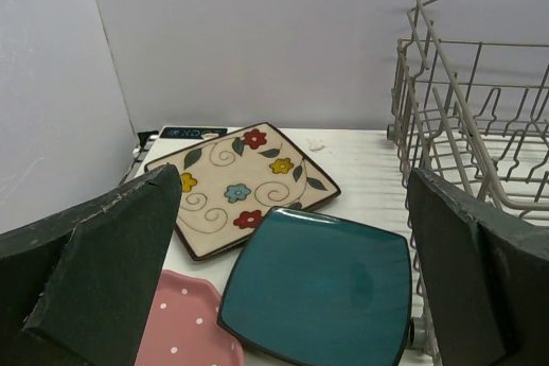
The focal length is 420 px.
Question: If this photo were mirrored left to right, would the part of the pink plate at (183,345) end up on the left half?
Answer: No.

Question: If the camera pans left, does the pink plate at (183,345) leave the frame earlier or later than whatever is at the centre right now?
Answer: Later.

